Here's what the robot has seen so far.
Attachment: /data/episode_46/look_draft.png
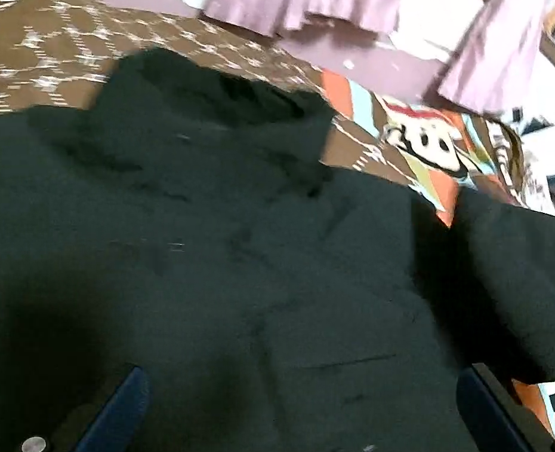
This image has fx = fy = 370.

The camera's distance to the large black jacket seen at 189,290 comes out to 9 in.
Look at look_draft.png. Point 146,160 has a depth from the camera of 11 in.
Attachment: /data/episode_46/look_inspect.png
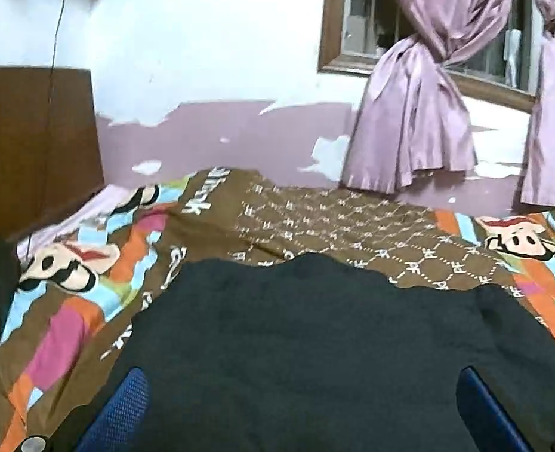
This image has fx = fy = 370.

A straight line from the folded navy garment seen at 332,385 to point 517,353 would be 10 in long.
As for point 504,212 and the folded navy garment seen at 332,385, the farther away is point 504,212.
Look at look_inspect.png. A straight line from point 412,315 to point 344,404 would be 5 in long.
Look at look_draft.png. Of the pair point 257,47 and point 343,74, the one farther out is point 343,74.
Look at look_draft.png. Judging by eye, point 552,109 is 46 in from the camera.
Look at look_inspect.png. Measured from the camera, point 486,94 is 47 in away.
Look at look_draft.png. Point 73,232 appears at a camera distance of 8 in.
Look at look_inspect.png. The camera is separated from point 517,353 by 13 in.
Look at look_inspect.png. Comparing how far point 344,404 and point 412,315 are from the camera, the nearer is point 344,404.
